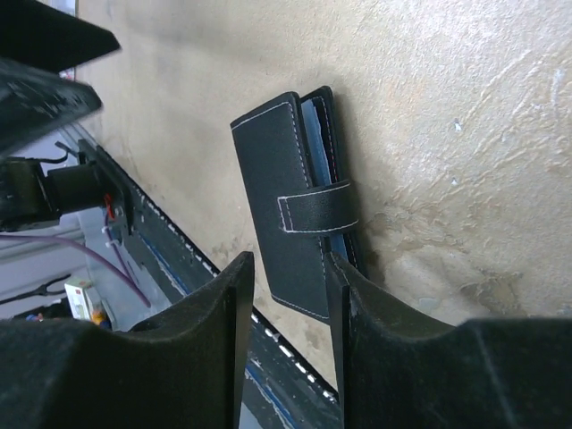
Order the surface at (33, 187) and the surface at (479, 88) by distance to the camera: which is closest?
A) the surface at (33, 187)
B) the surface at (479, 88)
B
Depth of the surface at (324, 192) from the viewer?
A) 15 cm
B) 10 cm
A
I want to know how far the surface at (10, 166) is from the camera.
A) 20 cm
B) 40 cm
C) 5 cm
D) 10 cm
B
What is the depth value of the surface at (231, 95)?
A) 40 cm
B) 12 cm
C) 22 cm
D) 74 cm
C
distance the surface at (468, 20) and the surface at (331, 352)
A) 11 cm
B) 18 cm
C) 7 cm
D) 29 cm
B
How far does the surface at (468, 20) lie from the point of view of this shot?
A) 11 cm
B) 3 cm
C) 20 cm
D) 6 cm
A
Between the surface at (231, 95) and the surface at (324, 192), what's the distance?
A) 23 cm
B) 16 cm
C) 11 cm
C
